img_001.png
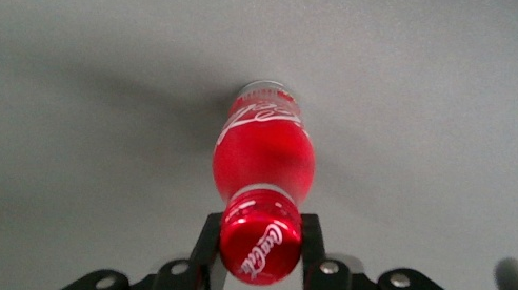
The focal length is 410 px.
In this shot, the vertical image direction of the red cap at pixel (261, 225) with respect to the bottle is down.
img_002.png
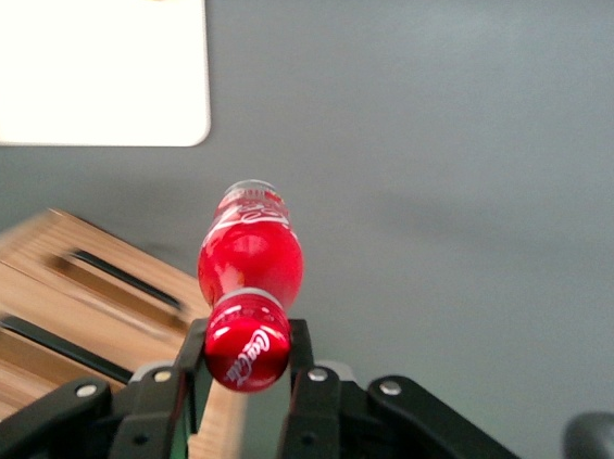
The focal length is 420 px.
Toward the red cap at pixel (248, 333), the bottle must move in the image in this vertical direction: down.
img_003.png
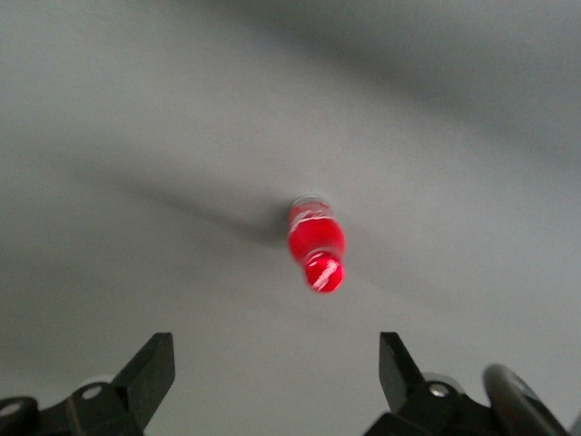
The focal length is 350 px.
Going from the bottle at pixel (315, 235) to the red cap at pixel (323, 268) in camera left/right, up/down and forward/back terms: 0.3 cm to the right, 2.0 cm down and 3.9 cm back.
